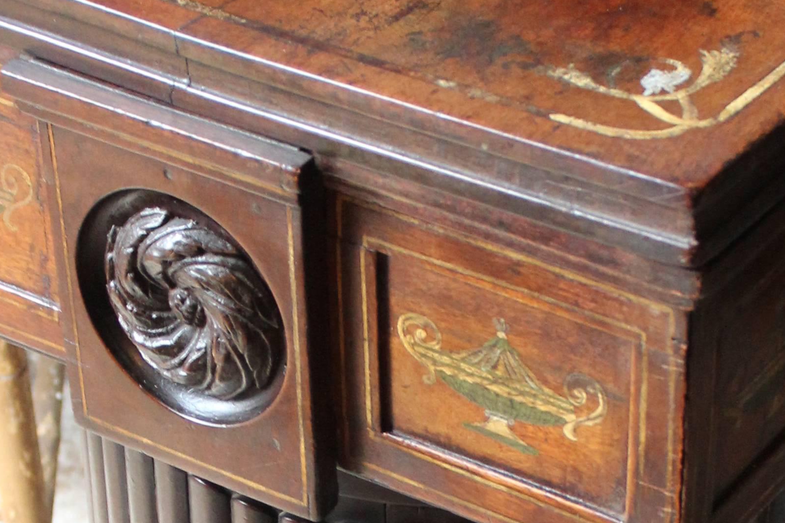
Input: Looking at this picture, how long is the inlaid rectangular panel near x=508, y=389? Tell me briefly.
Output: I'd say 0.16 m.
